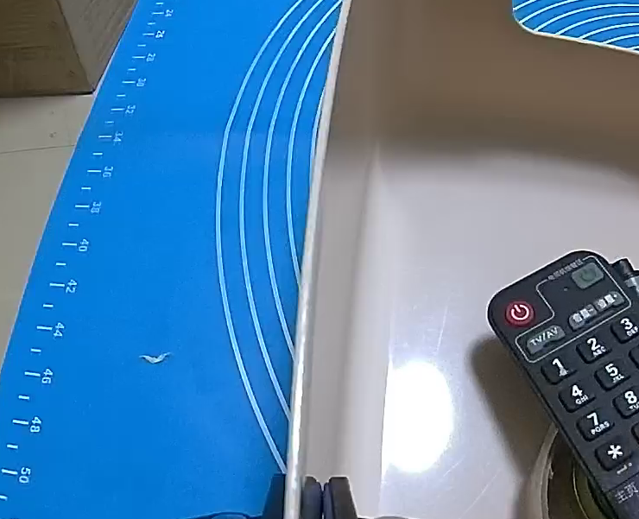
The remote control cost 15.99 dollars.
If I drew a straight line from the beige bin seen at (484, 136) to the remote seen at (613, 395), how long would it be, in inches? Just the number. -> 5.5
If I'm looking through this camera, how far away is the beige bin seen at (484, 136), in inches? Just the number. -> 11.1
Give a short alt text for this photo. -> Remote in a bin on a mat
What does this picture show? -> A black remote control rests in a pale, shiny bin that sits on a blue mat with white ruler markings and curved lines.
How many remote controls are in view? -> There is one remote control.
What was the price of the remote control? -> The remote control cost 15.99 dollars.
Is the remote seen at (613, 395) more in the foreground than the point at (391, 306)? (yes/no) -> yes
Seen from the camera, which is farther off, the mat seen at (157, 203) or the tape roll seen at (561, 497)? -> mat
